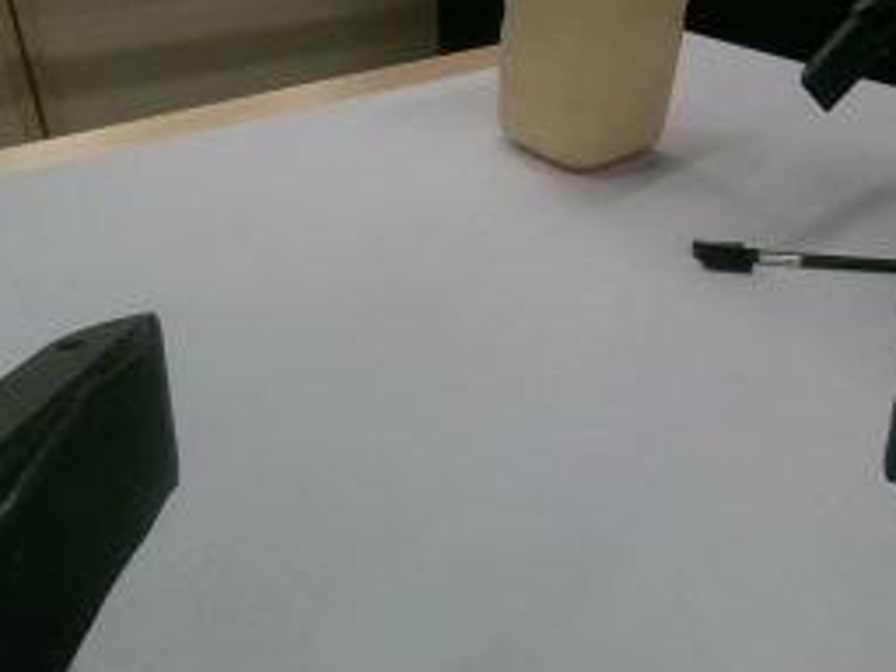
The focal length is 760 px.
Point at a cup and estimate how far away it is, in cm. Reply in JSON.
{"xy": [589, 54], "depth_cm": 39.5}
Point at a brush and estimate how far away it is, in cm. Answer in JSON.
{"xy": [873, 264], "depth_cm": 35.7}
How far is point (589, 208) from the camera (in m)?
0.403
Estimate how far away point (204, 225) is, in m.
0.371
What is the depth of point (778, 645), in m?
0.193
